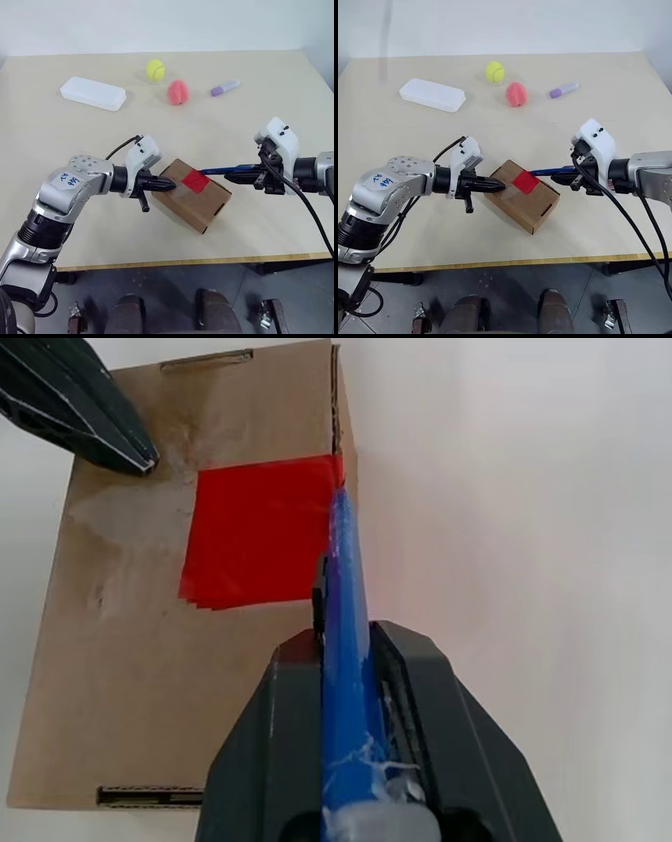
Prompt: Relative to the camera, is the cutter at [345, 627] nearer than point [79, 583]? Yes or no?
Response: yes

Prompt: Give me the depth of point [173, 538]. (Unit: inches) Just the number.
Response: 6.0

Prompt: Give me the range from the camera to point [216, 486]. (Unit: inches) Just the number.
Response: 6.2

